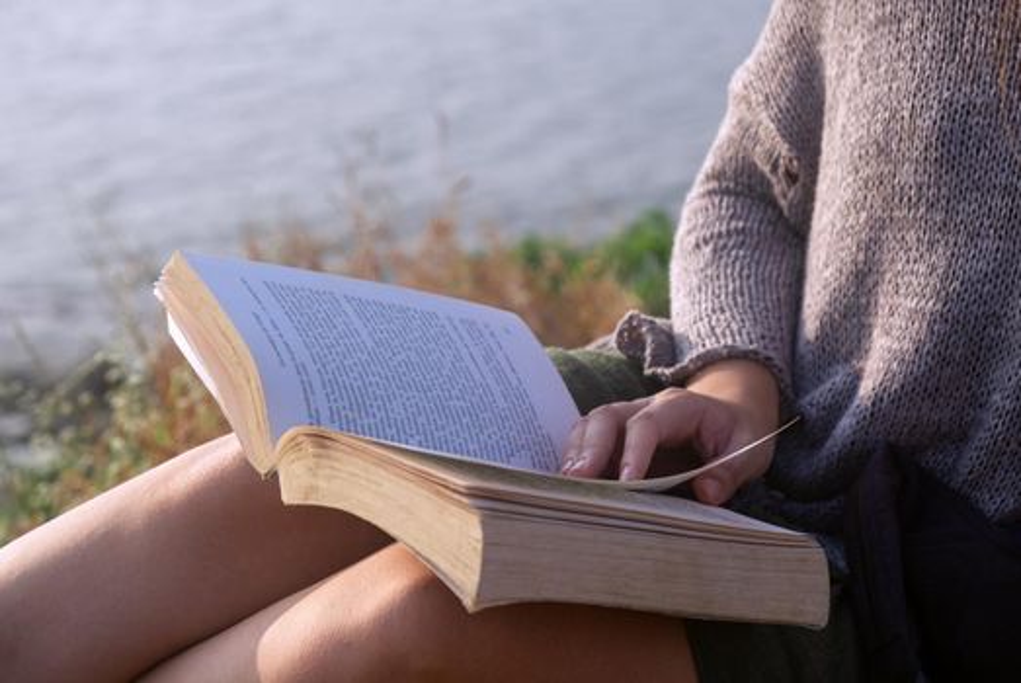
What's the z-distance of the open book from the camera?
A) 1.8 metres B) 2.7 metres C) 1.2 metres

C

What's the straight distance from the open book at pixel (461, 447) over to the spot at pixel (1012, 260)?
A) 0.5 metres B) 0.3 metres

B

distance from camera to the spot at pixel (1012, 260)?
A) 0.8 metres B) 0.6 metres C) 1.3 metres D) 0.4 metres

C

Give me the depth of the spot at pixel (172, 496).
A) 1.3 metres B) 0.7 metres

A

